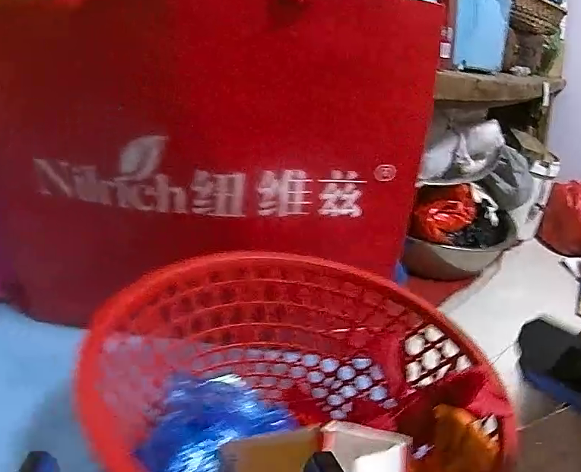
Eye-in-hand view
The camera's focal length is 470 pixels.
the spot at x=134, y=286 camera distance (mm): 276
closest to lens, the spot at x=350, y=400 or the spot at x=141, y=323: spot at x=141, y=323
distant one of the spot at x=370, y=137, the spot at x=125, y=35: spot at x=370, y=137
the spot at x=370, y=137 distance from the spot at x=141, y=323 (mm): 205
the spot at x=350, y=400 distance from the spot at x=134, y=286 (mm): 183
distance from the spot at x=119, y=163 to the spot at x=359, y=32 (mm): 190
